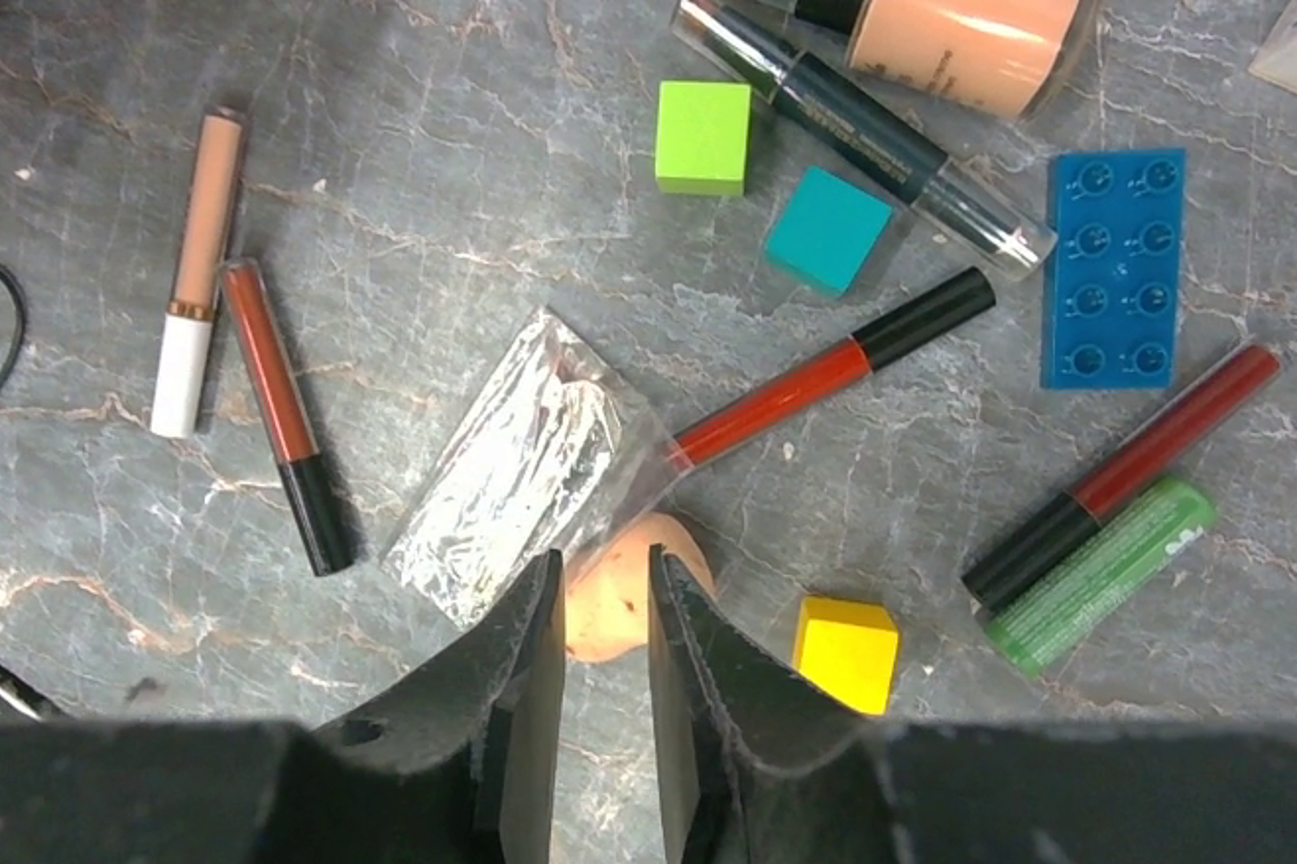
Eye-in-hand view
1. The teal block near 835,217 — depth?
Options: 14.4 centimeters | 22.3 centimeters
22.3 centimeters
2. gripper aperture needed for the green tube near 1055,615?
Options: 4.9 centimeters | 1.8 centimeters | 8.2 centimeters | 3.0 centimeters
1.8 centimeters
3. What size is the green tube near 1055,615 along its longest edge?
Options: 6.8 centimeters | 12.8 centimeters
6.8 centimeters
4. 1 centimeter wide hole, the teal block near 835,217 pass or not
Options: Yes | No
No
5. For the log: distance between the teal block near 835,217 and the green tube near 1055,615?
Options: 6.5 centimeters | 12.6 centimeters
12.6 centimeters
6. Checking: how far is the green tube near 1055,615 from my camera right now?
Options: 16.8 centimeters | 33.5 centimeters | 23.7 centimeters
23.7 centimeters
